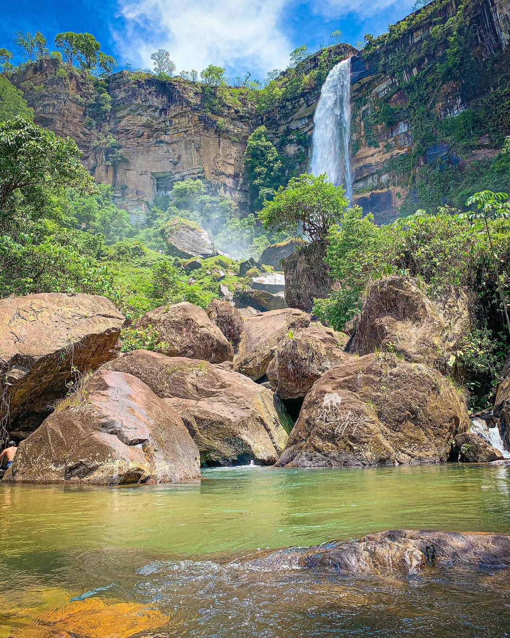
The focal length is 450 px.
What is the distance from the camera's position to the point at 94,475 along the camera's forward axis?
590 cm

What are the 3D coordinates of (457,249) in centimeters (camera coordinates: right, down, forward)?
(513, -175, 1136)

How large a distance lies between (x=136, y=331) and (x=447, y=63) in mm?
36663

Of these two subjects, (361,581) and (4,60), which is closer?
(361,581)

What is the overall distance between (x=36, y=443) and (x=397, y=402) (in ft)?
19.5

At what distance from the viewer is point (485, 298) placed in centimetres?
1073

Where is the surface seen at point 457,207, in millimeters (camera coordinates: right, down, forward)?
(14975, -8230, 33156)

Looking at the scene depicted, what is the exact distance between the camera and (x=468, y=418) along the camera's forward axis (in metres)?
8.55

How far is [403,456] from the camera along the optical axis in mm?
7555

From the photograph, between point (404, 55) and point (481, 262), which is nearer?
point (481, 262)

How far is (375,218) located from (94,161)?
35519 mm

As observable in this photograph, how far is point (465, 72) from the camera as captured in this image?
3559 cm

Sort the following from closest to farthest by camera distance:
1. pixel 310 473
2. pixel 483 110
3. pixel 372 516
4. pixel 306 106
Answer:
pixel 372 516 < pixel 310 473 < pixel 483 110 < pixel 306 106

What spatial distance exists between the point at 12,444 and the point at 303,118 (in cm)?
5241

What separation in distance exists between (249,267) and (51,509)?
111ft

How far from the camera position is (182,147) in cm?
5606

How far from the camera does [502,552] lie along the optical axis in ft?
7.17

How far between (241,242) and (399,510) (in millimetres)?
49301

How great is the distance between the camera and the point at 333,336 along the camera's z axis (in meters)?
12.8

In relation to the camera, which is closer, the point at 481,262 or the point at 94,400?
the point at 94,400

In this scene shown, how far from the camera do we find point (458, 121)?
115 ft

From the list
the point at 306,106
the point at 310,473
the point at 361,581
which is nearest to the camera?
the point at 361,581

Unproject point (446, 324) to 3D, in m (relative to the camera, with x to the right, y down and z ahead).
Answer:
(4.31, 0.13, 10.10)
